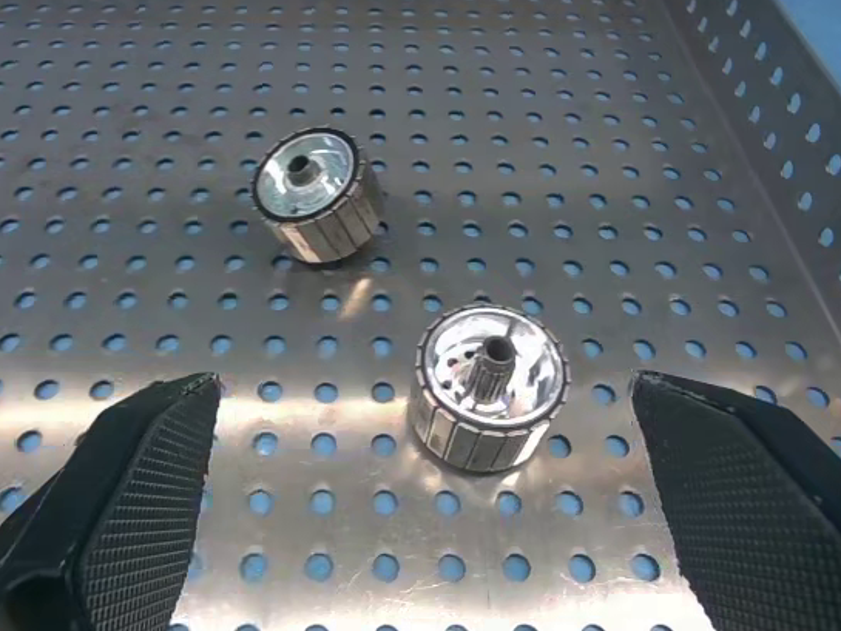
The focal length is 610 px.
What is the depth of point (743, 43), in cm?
27.8
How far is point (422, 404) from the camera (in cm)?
17.8
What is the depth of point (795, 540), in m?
0.066
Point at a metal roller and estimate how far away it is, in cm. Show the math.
Location: (318, 195)
Opposite edges: (284, 139), (355, 251)
Apparent size = √((355 - 284)² + (251 - 139)²) = 133 px
True size ≈ 4.8 cm
Distance = focal length · true size / apparent size = 610 · 4.8 / 133 = 22.0 cm
